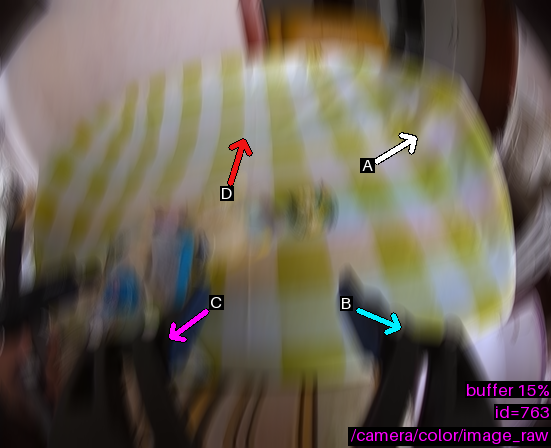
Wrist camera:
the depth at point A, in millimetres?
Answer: Roughly 286 millimeters
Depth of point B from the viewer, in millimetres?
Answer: Roughly 65 millimeters
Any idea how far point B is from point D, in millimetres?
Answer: Roughly 414 millimeters
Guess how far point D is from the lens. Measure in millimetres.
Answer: Roughly 403 millimeters
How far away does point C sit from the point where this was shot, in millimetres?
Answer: Roughly 65 millimeters
